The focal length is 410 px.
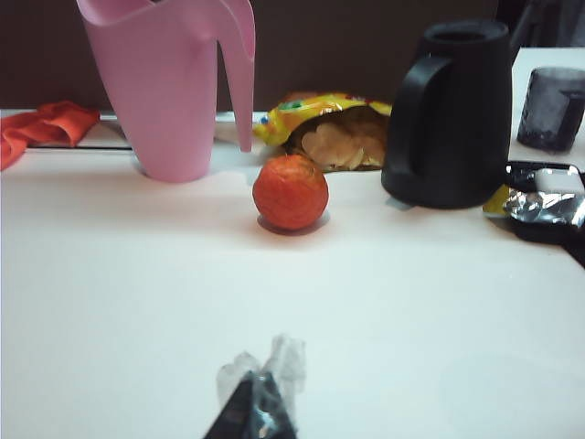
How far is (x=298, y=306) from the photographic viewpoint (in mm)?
322

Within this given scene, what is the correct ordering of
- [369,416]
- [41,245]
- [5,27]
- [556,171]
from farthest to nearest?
[5,27] → [556,171] → [41,245] → [369,416]

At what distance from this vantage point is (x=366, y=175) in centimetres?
52.6

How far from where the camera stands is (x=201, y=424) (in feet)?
0.786

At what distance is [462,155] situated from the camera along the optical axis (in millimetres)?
414

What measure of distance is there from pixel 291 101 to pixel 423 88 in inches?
9.18

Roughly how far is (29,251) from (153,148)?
0.169m

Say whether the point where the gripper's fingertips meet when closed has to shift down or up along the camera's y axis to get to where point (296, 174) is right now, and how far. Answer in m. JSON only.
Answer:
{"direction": "up", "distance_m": 0.078}

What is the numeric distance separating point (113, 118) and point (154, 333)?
54.8cm

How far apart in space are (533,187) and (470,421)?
0.875ft

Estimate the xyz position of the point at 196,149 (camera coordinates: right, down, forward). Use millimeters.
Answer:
(-121, -82, 498)

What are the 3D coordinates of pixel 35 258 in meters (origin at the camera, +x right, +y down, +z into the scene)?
(-0.242, 0.037, 0.386)

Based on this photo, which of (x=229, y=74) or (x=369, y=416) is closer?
(x=369, y=416)

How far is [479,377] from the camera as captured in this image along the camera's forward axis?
10.40 inches

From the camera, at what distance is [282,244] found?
39.5cm

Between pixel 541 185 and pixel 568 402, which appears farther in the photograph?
pixel 541 185

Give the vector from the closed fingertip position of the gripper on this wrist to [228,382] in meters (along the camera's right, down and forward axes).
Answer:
(-0.035, 0.066, 0.167)

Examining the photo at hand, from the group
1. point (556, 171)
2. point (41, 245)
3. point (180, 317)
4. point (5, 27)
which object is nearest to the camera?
point (180, 317)

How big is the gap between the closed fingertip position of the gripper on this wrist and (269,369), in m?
0.185

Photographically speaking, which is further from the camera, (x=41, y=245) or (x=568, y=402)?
(x=41, y=245)

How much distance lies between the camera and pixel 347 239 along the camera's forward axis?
40.2 centimetres

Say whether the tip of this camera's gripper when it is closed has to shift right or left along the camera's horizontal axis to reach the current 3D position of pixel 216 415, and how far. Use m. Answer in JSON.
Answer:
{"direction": "left", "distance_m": 0.039}

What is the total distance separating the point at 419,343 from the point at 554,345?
91 millimetres

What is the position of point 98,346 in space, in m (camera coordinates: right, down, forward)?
(-0.139, 0.089, 0.292)

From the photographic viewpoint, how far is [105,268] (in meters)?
0.369

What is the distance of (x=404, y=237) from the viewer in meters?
0.402

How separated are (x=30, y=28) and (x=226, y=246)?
549mm
